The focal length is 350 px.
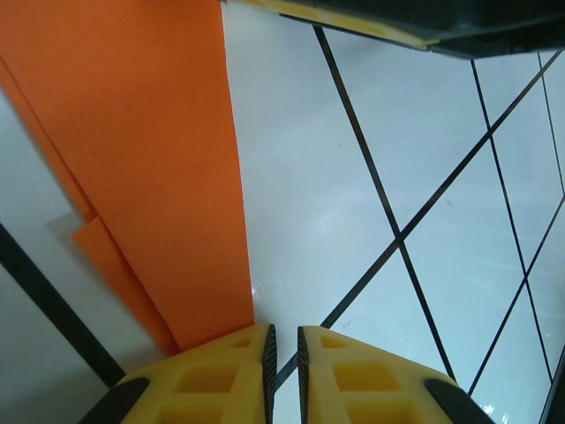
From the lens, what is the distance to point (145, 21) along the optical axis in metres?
0.076

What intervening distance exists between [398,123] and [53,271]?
123 millimetres

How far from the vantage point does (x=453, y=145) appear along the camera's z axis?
16.3cm

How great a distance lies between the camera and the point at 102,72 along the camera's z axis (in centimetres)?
7.1

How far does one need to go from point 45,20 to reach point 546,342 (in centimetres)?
32.1

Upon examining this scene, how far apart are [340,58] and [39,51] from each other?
0.085m

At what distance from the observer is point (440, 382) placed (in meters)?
0.061

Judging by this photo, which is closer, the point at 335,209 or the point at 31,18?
the point at 31,18

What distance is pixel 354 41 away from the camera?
120 millimetres

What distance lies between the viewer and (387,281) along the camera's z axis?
13.2 centimetres

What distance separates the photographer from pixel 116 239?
0.240 ft

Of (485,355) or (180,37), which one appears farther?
(485,355)

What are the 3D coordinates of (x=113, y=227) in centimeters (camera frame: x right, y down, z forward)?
(-3.5, 0.3, 7.3)

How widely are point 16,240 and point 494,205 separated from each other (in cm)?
21.1

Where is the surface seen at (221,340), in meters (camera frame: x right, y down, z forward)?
(-0.014, 0.029, 0.079)

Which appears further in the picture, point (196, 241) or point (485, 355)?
point (485, 355)

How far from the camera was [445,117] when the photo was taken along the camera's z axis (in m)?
0.158

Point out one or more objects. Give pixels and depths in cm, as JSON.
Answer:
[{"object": "sheet", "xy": [150, 132], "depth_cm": 7.7}]
